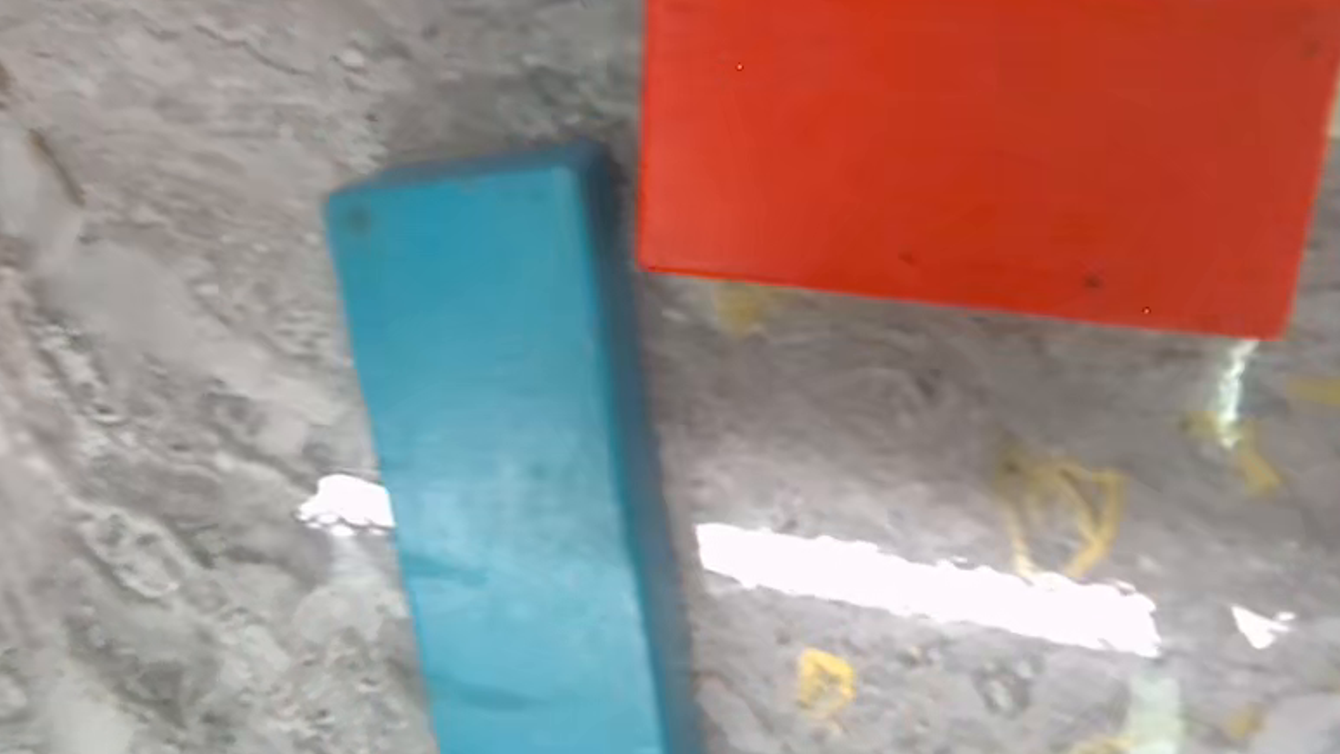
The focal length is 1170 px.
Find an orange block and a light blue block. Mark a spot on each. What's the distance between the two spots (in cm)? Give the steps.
Orange block: at (982, 134), depth ≈ 10.6 cm
Light blue block: at (486, 264), depth ≈ 12.3 cm
Difference in the image plane ≈ 4.8 cm
Depth difference = 12.3 - 10.6 = 1.7 cm
Straight-line distance = √(difference in the image plane² + depth difference²) = √(4.8² + 1.7²) = 5.1 cm
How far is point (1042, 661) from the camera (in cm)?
13.5
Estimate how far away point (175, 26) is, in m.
0.139
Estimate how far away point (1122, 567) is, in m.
0.129
